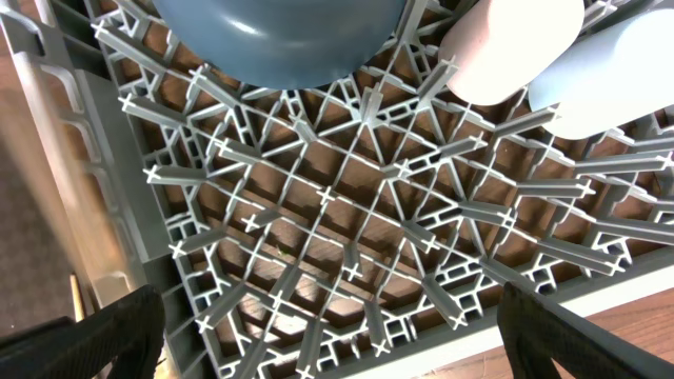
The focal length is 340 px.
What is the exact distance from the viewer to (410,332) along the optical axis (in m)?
0.304

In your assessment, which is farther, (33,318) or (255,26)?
(33,318)

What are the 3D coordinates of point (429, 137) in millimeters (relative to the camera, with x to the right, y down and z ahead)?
(85, -45, 304)

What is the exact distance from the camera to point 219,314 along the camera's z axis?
0.240 meters

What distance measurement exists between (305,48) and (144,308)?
196 millimetres

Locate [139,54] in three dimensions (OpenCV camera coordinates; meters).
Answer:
(-0.153, -0.105, 0.268)

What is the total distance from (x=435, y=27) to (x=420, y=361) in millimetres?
284

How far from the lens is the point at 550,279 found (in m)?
0.293

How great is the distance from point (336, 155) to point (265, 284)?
0.137 m

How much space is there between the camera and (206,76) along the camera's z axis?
28.9cm

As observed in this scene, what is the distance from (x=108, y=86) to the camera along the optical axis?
0.297m

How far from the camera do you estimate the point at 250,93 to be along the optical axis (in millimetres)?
303

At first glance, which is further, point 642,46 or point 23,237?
point 23,237

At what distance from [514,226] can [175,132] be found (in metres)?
0.317

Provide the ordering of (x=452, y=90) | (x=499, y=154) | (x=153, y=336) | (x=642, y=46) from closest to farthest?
(x=153, y=336) < (x=642, y=46) < (x=452, y=90) < (x=499, y=154)

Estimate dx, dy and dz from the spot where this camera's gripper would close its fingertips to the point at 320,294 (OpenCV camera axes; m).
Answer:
(-0.012, 0.064, 0.222)

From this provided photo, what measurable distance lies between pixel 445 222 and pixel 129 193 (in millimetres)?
266

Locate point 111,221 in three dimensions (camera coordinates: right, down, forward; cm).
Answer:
(-16.3, 2.5, 24.9)

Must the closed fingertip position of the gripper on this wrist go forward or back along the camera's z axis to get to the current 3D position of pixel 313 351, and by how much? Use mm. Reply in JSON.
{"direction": "forward", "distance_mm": 157}

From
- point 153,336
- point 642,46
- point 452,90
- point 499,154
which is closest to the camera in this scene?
point 153,336

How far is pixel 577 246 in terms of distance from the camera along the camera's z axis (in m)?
0.277

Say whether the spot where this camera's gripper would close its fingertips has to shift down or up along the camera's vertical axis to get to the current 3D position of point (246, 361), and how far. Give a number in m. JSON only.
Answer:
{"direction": "down", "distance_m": 0.102}

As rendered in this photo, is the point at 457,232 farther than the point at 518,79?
Yes

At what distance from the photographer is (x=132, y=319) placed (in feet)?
0.225

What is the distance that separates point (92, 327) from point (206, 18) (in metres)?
0.205

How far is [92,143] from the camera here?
0.258m

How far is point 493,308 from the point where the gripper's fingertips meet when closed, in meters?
0.041
